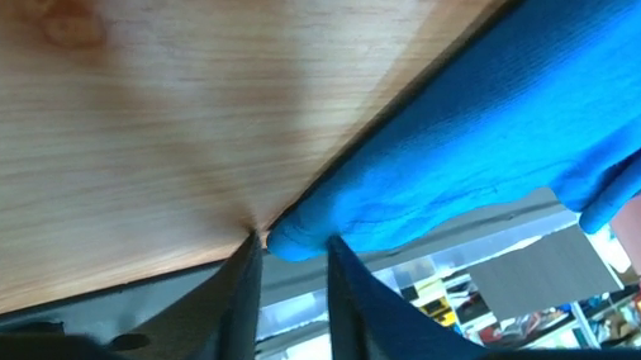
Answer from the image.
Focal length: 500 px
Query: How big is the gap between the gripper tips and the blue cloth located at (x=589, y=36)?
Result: It measures 0.098 m.
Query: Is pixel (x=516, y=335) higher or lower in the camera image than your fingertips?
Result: Pixel (x=516, y=335) is lower in the camera image.
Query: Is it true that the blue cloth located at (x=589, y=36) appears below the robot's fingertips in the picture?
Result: No.
